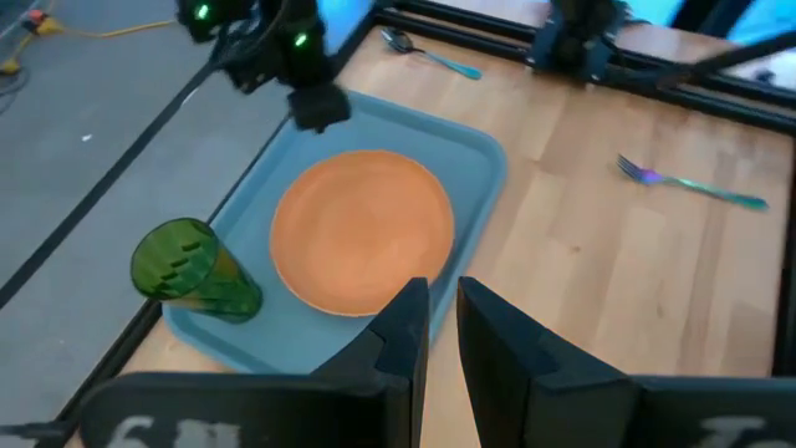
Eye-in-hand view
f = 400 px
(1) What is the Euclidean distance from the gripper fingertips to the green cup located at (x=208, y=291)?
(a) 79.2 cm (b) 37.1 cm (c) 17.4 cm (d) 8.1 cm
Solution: b
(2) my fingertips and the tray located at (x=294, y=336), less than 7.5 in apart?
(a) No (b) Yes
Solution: a
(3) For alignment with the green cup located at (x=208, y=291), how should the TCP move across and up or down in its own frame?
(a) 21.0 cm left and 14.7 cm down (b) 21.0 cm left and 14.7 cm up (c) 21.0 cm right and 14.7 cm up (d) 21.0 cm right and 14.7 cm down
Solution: a
